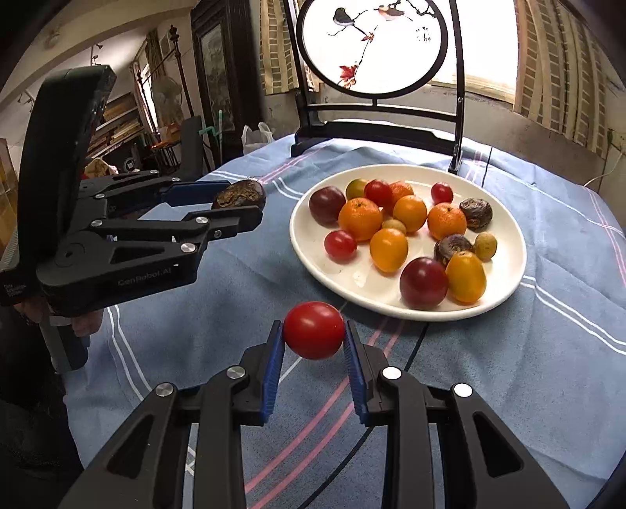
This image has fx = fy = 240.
Guess how far point (357, 142) is from the lens. (in metres) Return JSON. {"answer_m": 0.499}
How far away from the viewer does point (186, 241) sit, in metres? Return JSON. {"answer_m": 0.108}
Tell me if point (234, 329) is farther away than the cherry tomato at pixel (313, 329). Return JSON. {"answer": true}
Can you tell if point (319, 222) is closer to the camera than point (204, 201)? Return JSON. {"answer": false}
I'm checking: point (487, 195) further than 0.1m from the camera? Return JSON. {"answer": true}
Depth reading at point (204, 268), in metres? Return JSON. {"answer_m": 0.259}
If you stretched a string from point (487, 195) straight to the cherry tomato at pixel (313, 329), how long would it be, in metres? Return JSON. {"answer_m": 0.282}
